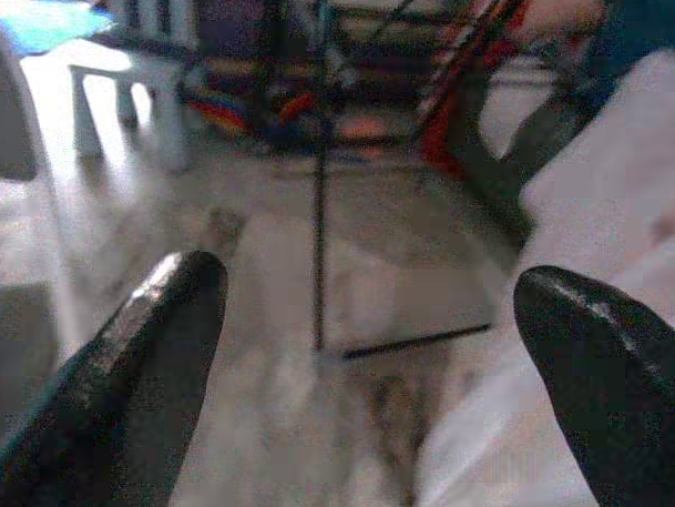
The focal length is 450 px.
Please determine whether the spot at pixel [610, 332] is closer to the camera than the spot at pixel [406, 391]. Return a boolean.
true

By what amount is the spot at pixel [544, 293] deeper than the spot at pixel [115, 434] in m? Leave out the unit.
0.032

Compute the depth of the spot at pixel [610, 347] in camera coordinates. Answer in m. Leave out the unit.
0.071

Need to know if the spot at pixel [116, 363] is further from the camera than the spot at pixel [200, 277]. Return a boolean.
false

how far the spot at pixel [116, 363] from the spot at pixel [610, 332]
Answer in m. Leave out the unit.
0.075

